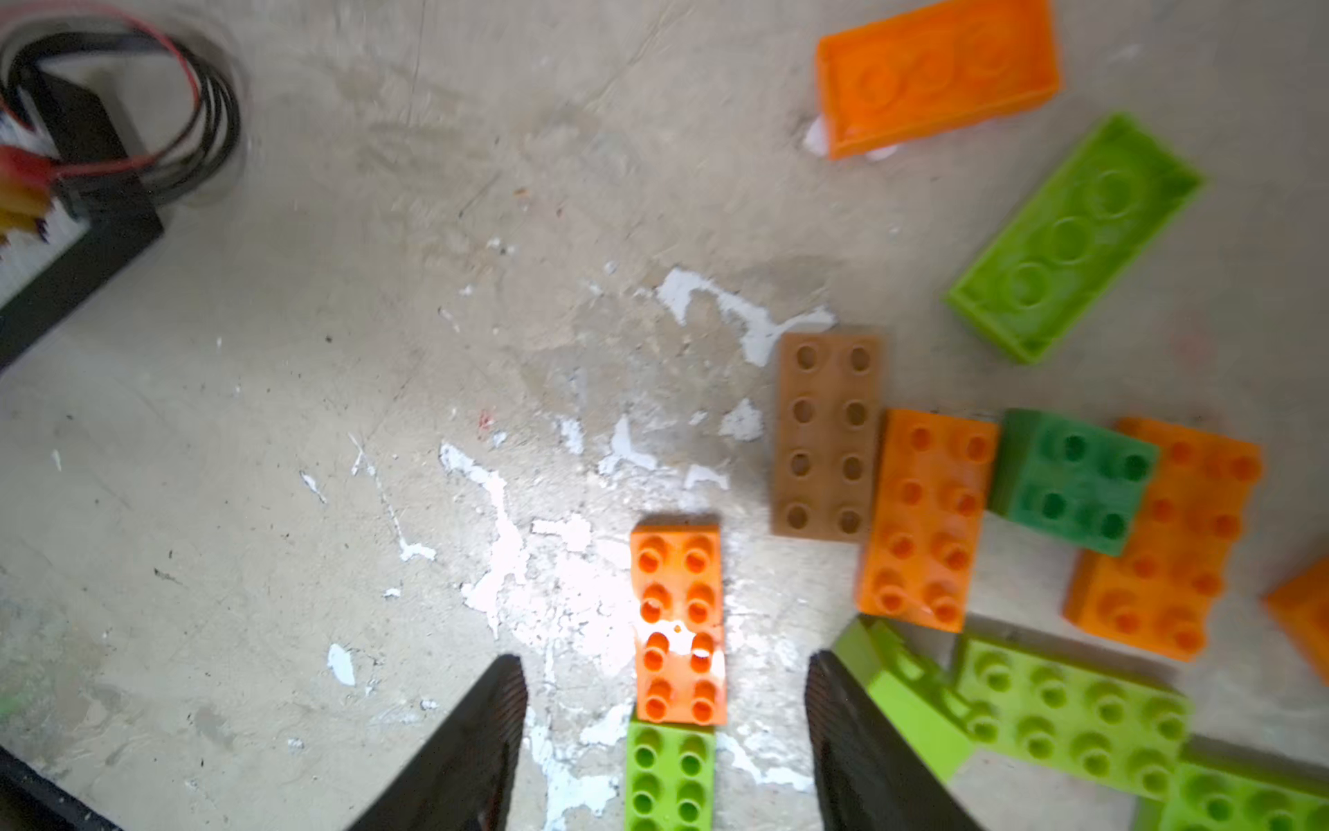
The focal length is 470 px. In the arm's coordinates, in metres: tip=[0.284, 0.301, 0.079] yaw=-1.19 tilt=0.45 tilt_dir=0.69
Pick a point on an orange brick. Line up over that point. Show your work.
Orange brick: at (677, 622)
Spot straight below the gripper: (691, 566)
Offset right in the picture ≈ -0.005 m
Offset up in the picture ≈ -0.021 m
Picture right, in the arm's axes = (cos(yaw), sin(yaw)) = (cos(-1.19), sin(-1.19)) = (0.372, -0.928)
Picture up, in the arm's axes = (-sin(yaw), cos(yaw)) = (0.928, 0.372)
Move = offset right × picture right + offset up × picture up = -0.005 × (0.372, -0.928) + (-0.021) × (0.928, 0.372) = (-0.021, -0.003) m
Goal = tip + move = (0.284, 0.301) + (-0.021, -0.003) = (0.263, 0.298) m
Length of the move = √((-0.021)² + (-0.003)²) = 0.021 m
Lined up before the move (within 0.02 m)? 0.021 ≥ 0.02, so no
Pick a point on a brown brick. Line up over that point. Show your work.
Brown brick: at (826, 437)
Spot straight below the gripper: (691, 566)
Offset right in the picture ≈ 0.042 m
Offset up in the picture ≈ 0.041 m
Picture right, in the arm's axes = (cos(yaw), sin(yaw)) = (cos(-1.19), sin(-1.19)) = (0.372, -0.928)
Picture up, in the arm's axes = (-sin(yaw), cos(yaw)) = (0.928, 0.372)
Move = offset right × picture right + offset up × picture up = 0.042 × (0.372, -0.928) + 0.041 × (0.928, 0.372) = (0.054, -0.024) m
Goal = tip + move = (0.284, 0.301) + (0.054, -0.024) = (0.338, 0.277) m
Length of the move = √(0.054² + (-0.024)²) = 0.059 m
Lined up before the move (within 0.02 m)? 0.059 ≥ 0.02, so no
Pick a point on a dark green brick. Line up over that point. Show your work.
Dark green brick: at (1076, 477)
Spot straight below the gripper: (691, 566)
Offset right in the picture ≈ 0.110 m
Offset up in the picture ≈ 0.033 m
Picture right, in the arm's axes = (cos(yaw), sin(yaw)) = (cos(-1.19), sin(-1.19)) = (0.372, -0.928)
Picture up, in the arm's axes = (-sin(yaw), cos(yaw)) = (0.928, 0.372)
Move = offset right × picture right + offset up × picture up = 0.110 × (0.372, -0.928) + 0.033 × (0.928, 0.372) = (0.072, -0.090) m
Goal = tip + move = (0.284, 0.301) + (0.072, -0.090) = (0.356, 0.211) m
Length of the move = √(0.072² + (-0.090)²) = 0.115 m
Lined up before the move (within 0.02 m)? 0.115 ≥ 0.02, so no
